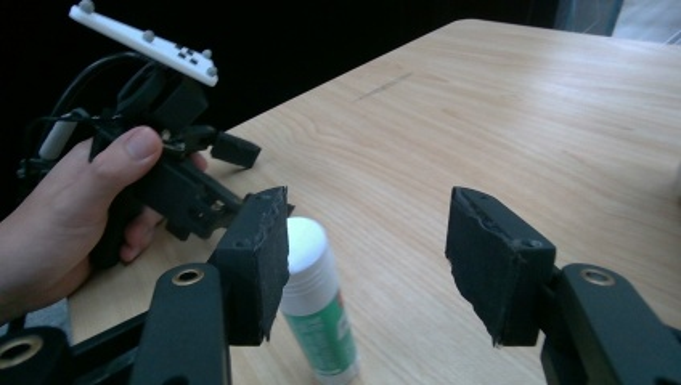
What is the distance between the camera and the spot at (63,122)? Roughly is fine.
Close to 0.22 metres.
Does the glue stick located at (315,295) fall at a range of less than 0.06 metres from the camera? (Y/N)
N.
